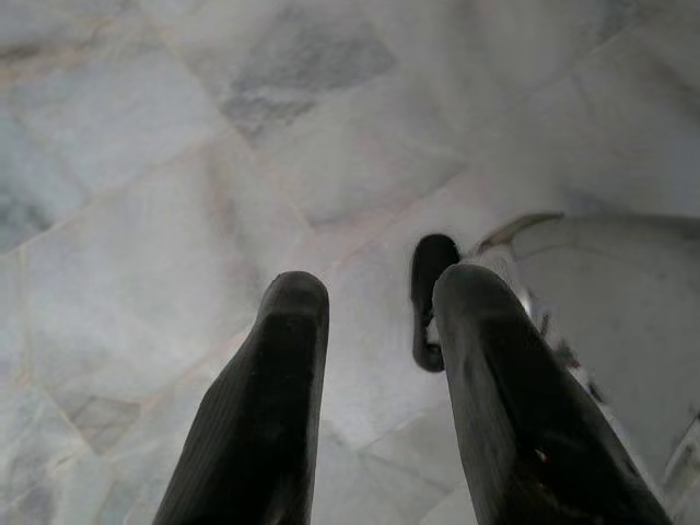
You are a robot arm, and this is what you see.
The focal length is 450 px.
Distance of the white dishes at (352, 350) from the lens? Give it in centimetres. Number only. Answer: No white dishes visible.
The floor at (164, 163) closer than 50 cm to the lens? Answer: No.
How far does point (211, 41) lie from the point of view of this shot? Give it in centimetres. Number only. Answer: 64.4
